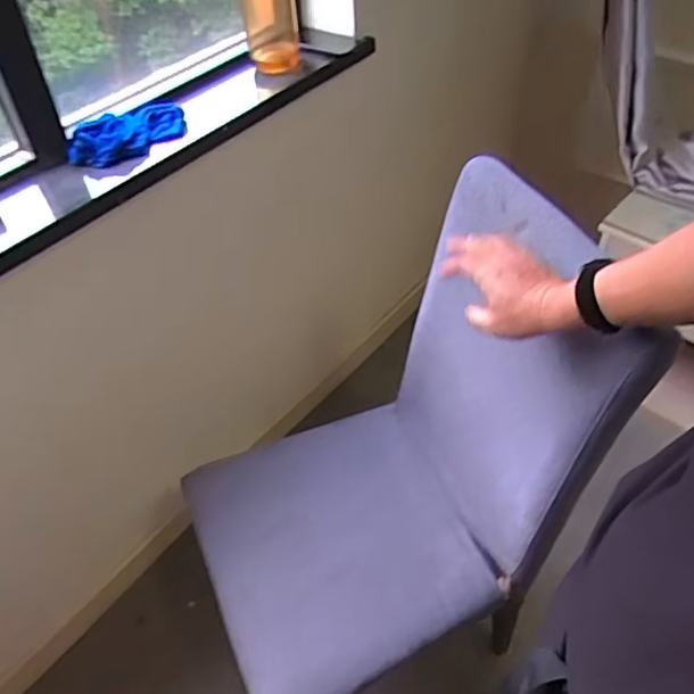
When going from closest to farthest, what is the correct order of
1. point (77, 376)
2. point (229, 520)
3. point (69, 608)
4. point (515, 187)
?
point (515, 187), point (229, 520), point (77, 376), point (69, 608)

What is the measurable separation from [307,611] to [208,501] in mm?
261

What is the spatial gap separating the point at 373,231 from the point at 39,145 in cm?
95.7

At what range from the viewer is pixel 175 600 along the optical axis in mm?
1494

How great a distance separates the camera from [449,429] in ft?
3.619

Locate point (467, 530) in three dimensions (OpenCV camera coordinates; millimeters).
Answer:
(198, 302, 1082)

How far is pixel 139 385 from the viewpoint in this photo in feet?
4.592

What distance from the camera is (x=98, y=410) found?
134.8cm

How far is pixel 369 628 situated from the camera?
1.007 metres

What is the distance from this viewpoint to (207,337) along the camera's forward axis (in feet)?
4.905

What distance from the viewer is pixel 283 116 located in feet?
4.032

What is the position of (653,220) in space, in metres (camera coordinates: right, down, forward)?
(0.719, -0.297, 1.541)

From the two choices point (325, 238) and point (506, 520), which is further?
point (325, 238)

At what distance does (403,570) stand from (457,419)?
10.22 inches

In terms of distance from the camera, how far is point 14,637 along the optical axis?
1372 mm

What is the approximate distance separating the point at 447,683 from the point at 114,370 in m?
0.932

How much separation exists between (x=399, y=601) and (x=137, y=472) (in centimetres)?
74.0

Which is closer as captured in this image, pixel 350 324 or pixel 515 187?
pixel 515 187

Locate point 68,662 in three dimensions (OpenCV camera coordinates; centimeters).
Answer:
(-60.0, 68.0, 141.7)

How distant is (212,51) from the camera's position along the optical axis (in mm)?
1257

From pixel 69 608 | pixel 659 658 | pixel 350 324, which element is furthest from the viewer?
pixel 350 324

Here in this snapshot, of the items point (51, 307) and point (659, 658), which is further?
point (51, 307)

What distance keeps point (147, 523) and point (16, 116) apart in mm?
933
